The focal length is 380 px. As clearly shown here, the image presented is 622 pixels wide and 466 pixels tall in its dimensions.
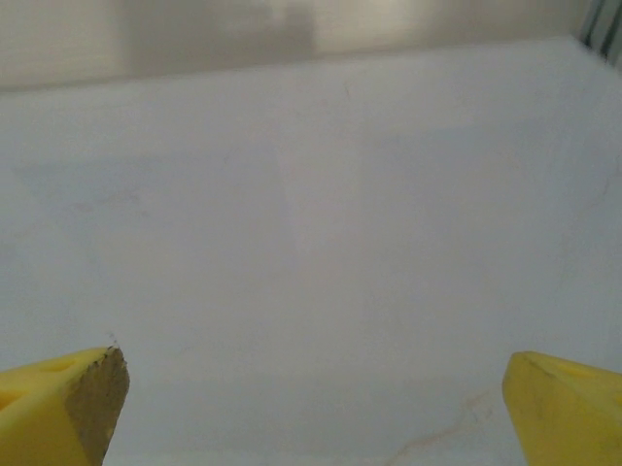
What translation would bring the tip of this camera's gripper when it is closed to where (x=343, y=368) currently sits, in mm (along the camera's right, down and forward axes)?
(14, 28, 78)

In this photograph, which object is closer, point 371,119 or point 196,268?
point 196,268

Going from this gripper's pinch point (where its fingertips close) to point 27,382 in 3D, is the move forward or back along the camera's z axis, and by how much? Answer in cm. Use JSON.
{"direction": "back", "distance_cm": 2.0}

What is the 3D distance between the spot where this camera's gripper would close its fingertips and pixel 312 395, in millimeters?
80

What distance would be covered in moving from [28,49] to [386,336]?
1.762 feet

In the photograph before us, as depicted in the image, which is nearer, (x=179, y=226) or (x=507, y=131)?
(x=179, y=226)

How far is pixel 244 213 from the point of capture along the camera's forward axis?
25.6 centimetres

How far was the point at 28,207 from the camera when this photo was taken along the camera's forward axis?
0.288 meters

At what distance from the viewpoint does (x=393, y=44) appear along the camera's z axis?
0.446 m

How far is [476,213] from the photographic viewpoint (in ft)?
0.763

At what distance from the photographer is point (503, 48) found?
1.312ft

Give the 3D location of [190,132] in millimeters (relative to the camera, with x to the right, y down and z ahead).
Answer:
(-107, -90, 342)

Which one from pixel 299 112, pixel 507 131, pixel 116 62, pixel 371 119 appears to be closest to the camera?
pixel 507 131

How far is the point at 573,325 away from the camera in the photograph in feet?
0.572

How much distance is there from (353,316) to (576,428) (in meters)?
0.123

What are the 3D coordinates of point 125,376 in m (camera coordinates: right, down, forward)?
(-0.047, 0.036, 0.096)

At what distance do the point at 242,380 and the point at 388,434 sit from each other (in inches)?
2.64

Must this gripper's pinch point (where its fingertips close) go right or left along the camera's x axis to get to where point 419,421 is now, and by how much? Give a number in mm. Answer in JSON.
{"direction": "right", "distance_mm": 43}

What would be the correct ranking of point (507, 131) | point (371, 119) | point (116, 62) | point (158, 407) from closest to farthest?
point (158, 407)
point (507, 131)
point (371, 119)
point (116, 62)

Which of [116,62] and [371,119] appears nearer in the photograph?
[371,119]

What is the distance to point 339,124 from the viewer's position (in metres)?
0.324

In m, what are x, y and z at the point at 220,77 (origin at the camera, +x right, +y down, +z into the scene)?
(-0.100, -0.175, 0.426)

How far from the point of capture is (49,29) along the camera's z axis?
440 mm

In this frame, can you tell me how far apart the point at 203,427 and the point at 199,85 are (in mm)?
359

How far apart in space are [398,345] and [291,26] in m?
0.394

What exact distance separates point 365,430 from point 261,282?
0.093 meters

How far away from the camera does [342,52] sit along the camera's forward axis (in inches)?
17.76
